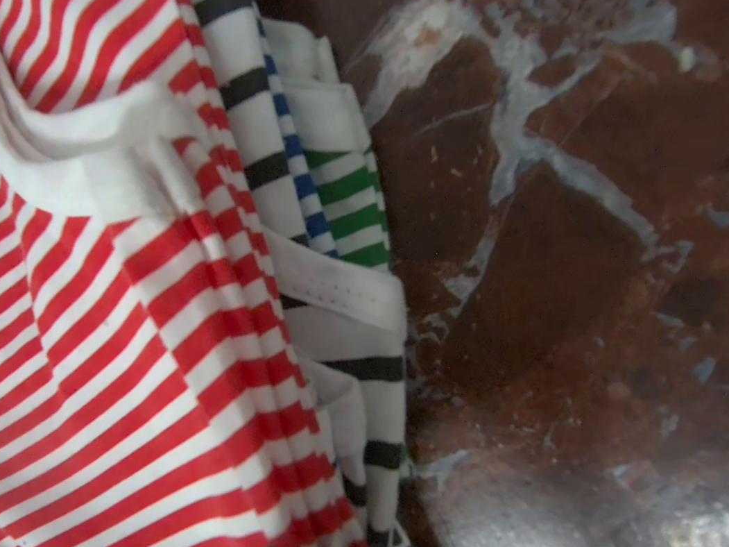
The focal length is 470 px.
Looking at this photo, what's the depth of pixel column 154, row 467?
1: 115 mm
2: 69 mm
Answer:
1
At what distance from the camera does pixel column 514, row 280 appear?
1: 69 mm
2: 197 mm
3: 334 mm
4: 117 mm
Answer:
4
the depth at pixel column 602, row 171?
1: 223 mm
2: 109 mm
Answer:
2
At what distance from the camera does pixel column 710, row 486 appear?
1: 218 mm
2: 53 mm
3: 107 mm
Answer:
3
Say the depth of pixel column 425, row 31.
1: 119 mm
2: 57 mm
3: 82 mm
4: 171 mm
Answer:
1
What depth would a depth sensor at the camera report for pixel column 709, row 355?
1: 73 mm
2: 106 mm
Answer:
2
